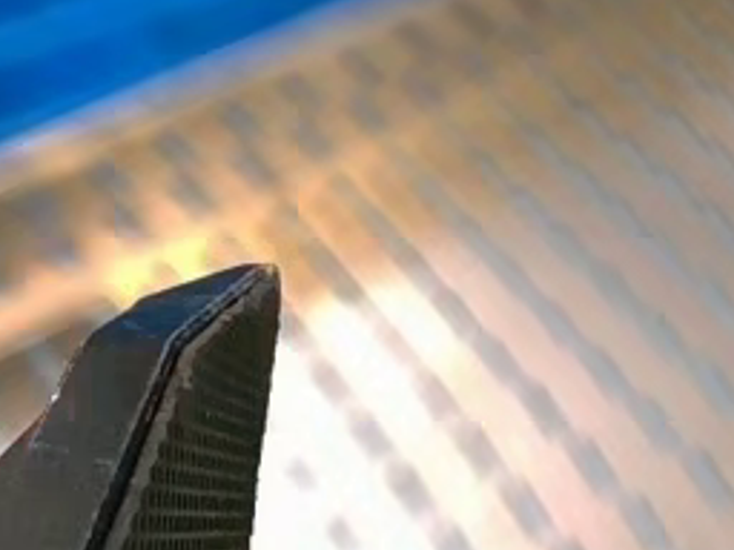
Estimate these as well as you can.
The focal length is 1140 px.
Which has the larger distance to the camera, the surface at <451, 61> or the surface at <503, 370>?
The surface at <451, 61>.
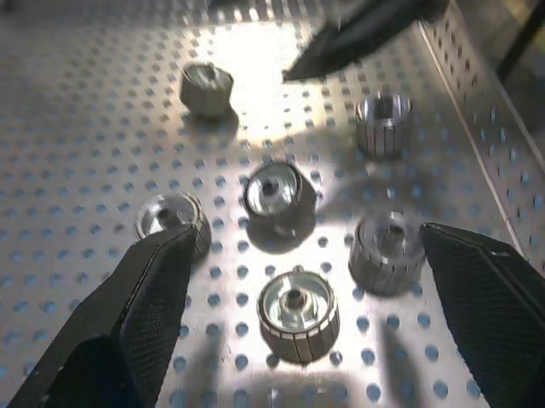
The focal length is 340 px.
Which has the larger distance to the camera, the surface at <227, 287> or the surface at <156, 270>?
The surface at <227, 287>.
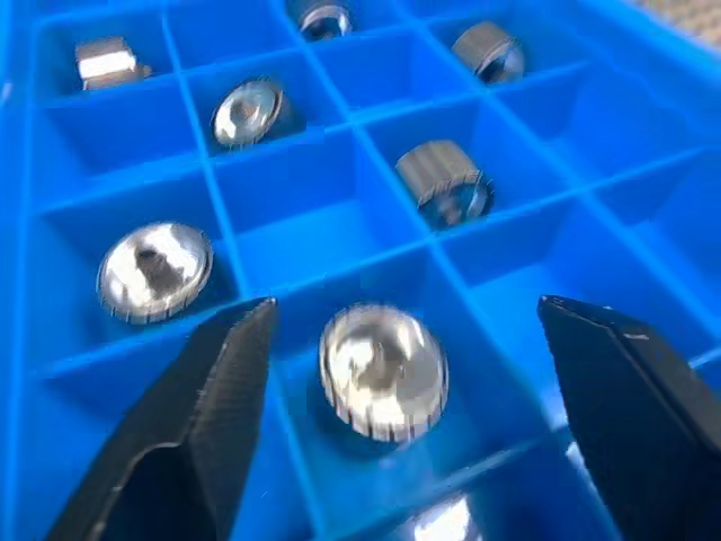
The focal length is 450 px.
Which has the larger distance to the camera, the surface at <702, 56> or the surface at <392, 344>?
The surface at <702, 56>.
